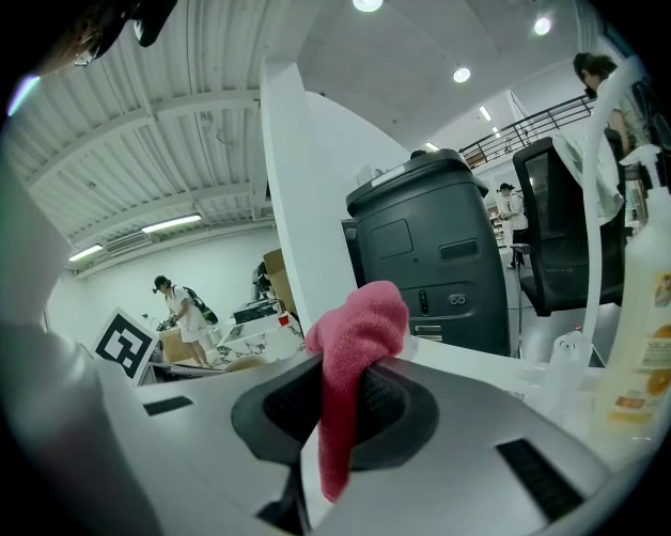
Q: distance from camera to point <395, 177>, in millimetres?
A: 503
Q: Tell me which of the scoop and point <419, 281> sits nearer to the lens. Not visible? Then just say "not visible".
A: not visible
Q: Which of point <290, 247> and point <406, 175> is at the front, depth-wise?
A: point <406, 175>
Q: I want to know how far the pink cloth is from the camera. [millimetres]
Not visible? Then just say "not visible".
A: 90
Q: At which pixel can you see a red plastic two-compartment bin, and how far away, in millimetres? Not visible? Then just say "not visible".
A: not visible
